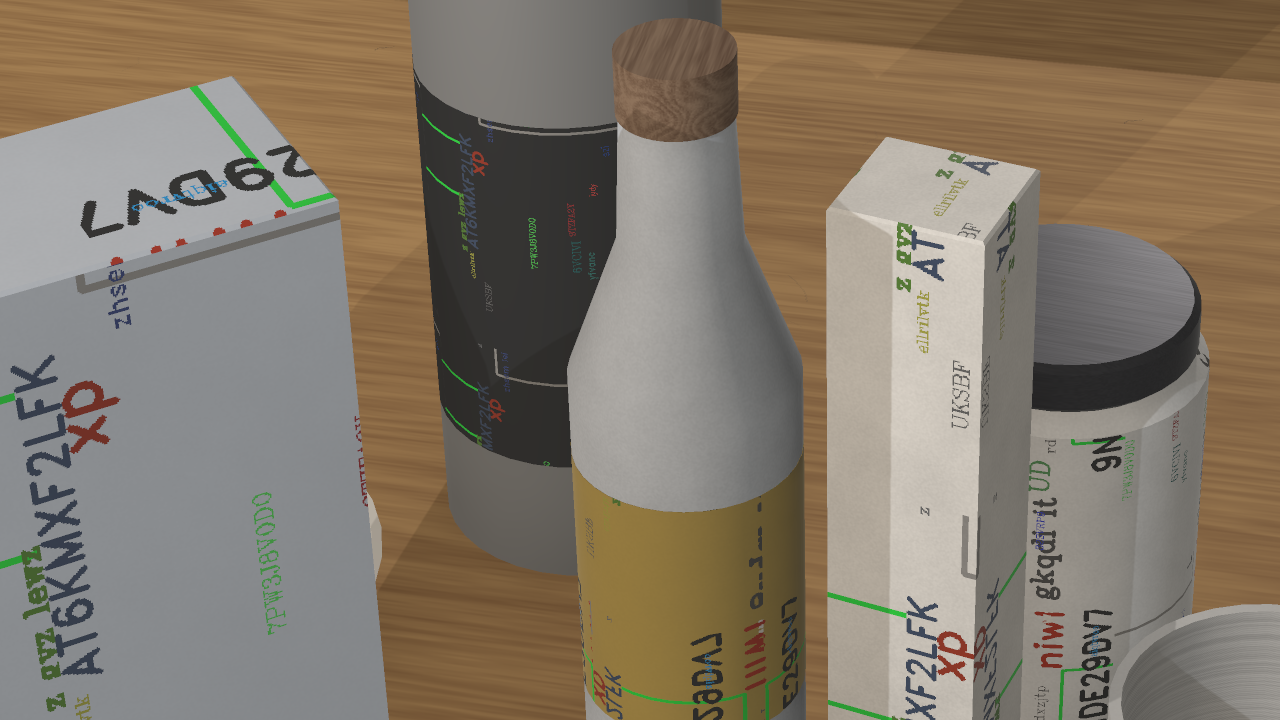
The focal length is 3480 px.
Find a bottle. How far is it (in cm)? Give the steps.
Location: (686, 416)
Edge pixels: (567, 372), (802, 367)
Span in pixels = √((802 - 567)² + (372 - 367)²) = 235 px
True span ≈ 5.9 cm
Distance from the camera = focal length × true span / span in pixels = 3480 × 5.9 / 235 = 87.4 cm
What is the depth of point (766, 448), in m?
0.871
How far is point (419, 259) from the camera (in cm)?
118.6
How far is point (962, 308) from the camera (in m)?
0.832
